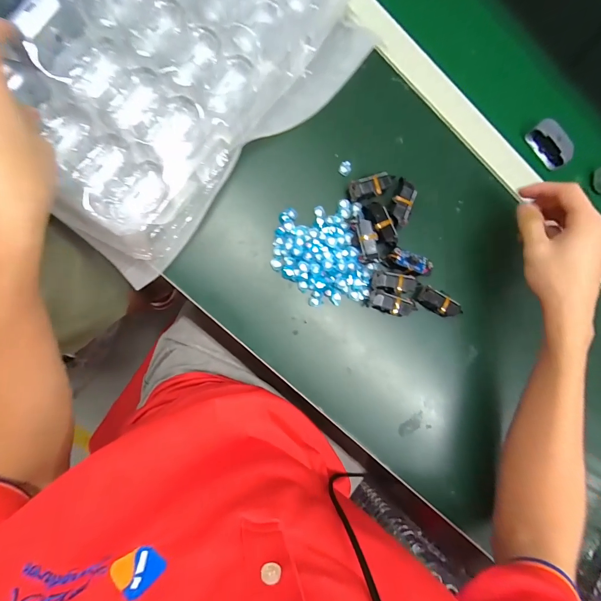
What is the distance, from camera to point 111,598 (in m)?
0.157

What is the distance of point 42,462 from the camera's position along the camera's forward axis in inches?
10.14

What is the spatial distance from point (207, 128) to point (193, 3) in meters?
0.116

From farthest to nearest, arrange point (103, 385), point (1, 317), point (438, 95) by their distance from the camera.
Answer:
point (103, 385) > point (438, 95) > point (1, 317)

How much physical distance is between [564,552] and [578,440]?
0.100 m

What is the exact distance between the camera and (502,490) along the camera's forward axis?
336 mm

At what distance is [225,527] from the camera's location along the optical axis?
0.215 metres

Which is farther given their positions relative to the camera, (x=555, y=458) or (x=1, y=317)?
(x=555, y=458)

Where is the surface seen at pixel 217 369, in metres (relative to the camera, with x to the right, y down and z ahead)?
(-0.120, 0.099, 0.465)

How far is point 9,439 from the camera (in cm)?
23.8

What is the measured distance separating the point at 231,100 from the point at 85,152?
138 mm

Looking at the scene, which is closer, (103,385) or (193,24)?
(193,24)

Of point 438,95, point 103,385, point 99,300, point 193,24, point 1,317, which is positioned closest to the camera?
point 1,317

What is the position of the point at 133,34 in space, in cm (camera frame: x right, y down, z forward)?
(-15.0, -23.9, 29.0)

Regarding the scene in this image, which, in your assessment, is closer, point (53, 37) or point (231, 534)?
point (231, 534)

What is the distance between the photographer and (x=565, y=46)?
505 mm

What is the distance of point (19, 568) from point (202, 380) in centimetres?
29.1

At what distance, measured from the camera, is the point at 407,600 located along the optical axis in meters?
0.234

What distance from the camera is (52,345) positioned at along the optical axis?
0.831 feet

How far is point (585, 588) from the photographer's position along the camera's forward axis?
394mm

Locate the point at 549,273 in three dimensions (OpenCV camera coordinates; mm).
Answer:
(233, -25, 302)

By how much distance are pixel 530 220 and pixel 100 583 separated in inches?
17.01

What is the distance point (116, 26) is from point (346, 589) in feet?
1.572
